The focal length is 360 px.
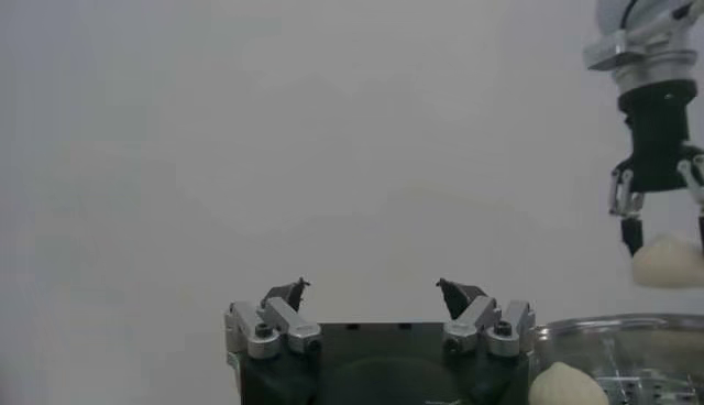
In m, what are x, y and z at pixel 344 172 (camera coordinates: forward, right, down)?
(0.661, -0.016, -0.058)

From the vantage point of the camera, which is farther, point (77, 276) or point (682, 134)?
point (77, 276)

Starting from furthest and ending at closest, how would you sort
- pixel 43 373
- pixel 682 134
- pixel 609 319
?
pixel 43 373, pixel 609 319, pixel 682 134

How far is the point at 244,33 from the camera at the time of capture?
2.201ft

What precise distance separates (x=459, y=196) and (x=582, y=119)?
0.271 meters

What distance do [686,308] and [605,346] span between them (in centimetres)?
33.3

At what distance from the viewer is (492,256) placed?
2.124 ft

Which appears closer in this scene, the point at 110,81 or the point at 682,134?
the point at 682,134

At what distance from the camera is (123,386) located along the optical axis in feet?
2.088

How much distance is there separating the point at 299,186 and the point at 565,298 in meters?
0.517

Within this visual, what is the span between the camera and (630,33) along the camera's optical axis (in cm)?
36.0

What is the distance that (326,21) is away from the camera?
2.229 ft

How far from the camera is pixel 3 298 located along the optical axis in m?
0.638

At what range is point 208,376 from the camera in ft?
2.097

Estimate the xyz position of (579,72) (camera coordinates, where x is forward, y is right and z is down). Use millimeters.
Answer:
(668, 420, -246)

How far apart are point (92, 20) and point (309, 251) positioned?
584mm

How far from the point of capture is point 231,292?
2.126 feet

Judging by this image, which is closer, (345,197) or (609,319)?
(609,319)

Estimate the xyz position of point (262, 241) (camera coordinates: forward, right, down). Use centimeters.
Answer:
(65.3, -16.5, 6.8)

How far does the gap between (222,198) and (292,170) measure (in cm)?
13.6

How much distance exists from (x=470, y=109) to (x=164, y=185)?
577 millimetres

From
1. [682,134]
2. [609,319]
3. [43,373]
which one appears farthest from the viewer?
[43,373]

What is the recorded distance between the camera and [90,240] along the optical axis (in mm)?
647
